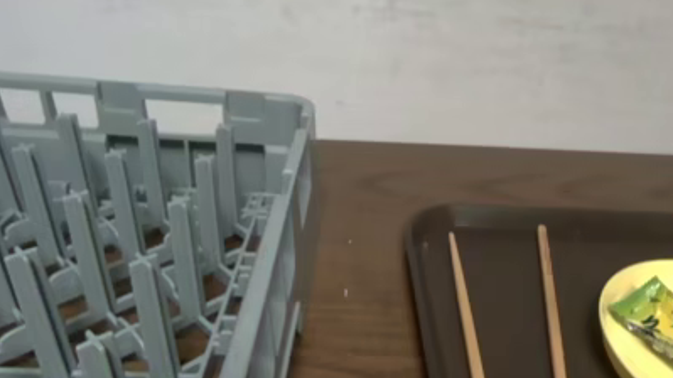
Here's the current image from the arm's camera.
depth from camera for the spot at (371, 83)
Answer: 590 millimetres
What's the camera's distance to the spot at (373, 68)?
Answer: 582 millimetres
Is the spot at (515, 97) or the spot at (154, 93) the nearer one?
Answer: the spot at (154, 93)
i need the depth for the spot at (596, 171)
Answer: 570 millimetres
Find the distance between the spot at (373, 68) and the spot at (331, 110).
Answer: 64 millimetres
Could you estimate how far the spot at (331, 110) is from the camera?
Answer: 605 millimetres
